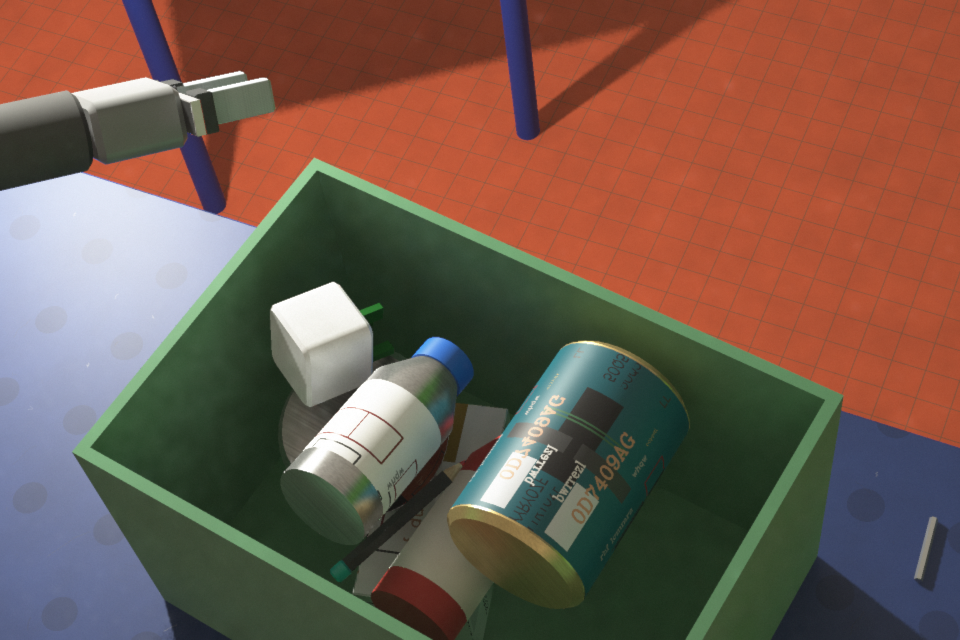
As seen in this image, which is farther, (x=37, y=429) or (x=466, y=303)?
(x=37, y=429)

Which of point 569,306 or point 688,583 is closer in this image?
point 569,306

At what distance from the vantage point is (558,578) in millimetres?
745

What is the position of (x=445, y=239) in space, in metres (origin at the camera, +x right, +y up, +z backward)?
(-0.018, 0.041, -0.844)

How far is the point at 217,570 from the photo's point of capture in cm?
80.4

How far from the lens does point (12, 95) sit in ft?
6.83

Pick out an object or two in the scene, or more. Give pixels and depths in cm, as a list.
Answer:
- can (569,474): 74.9 cm

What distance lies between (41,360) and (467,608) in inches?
14.37

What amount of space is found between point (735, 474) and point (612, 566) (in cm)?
9.0

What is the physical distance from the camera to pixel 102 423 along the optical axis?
0.79 meters

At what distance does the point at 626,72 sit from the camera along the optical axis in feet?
6.58

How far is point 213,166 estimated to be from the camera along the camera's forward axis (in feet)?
6.52

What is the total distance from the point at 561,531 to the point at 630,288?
3.636ft

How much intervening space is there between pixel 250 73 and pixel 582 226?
48.3 cm

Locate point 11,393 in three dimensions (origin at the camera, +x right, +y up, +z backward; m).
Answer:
(-0.285, -0.045, -1.011)

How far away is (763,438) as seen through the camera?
0.82 m

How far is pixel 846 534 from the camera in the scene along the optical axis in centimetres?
90.6

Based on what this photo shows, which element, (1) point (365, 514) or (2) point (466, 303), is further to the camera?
(2) point (466, 303)
